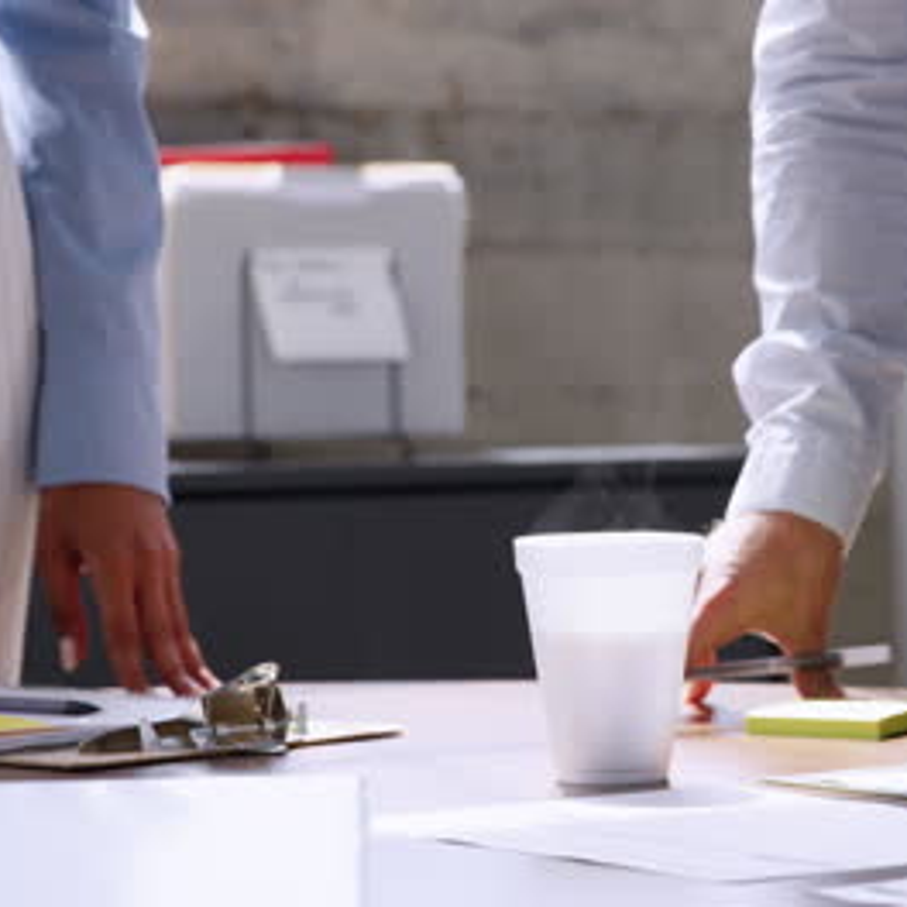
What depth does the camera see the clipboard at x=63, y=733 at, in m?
1.523
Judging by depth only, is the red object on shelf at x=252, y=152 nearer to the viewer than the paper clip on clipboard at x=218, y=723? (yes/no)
No.
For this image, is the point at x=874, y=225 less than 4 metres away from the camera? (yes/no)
Yes.
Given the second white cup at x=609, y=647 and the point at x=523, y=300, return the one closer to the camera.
second white cup at x=609, y=647
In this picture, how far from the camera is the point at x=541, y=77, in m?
4.219
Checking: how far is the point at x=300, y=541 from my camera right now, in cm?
290.0
